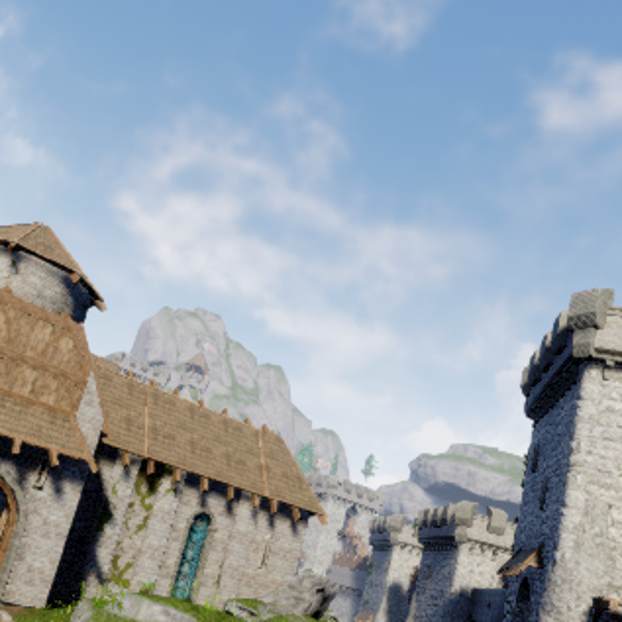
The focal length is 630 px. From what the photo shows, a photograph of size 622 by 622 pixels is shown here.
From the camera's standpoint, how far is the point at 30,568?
1792cm

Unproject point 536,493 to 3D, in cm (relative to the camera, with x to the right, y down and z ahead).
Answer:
(1176, 981, 3271)

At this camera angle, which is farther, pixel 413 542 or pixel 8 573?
pixel 413 542

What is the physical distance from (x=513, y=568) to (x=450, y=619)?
70.7 ft

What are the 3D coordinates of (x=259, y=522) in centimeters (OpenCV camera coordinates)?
(-230, 958, 2674)

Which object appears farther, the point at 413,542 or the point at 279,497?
the point at 413,542

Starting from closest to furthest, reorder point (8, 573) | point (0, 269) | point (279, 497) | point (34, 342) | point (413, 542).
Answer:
point (8, 573) < point (34, 342) < point (0, 269) < point (279, 497) < point (413, 542)

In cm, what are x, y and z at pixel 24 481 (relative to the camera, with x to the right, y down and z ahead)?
(-901, 541, 1845)

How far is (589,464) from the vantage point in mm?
27553

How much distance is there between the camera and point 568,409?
100 feet

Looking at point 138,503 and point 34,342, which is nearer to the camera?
point 34,342

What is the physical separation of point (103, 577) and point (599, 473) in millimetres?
21200

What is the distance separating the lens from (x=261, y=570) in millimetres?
26310

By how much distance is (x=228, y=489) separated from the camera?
25728mm

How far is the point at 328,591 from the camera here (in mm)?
24146

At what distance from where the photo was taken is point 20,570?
1778cm

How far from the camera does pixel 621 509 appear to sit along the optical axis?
26628 mm

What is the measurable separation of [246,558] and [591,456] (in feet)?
51.6

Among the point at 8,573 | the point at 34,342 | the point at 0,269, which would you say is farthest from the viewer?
the point at 0,269

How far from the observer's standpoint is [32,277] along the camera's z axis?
76.0 feet

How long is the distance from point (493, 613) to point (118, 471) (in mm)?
32209

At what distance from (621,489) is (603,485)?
71 centimetres

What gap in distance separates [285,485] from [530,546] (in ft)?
43.5
